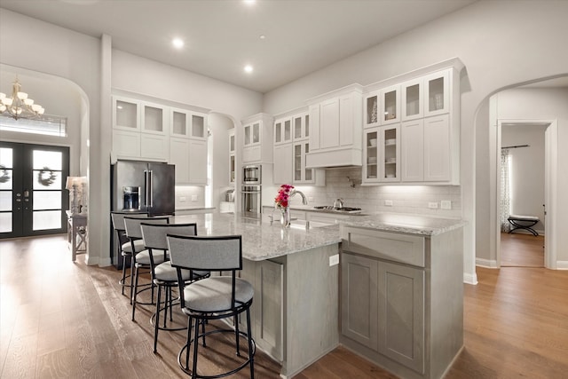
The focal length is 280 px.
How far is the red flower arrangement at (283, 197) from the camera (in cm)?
259.0
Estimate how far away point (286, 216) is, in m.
2.615
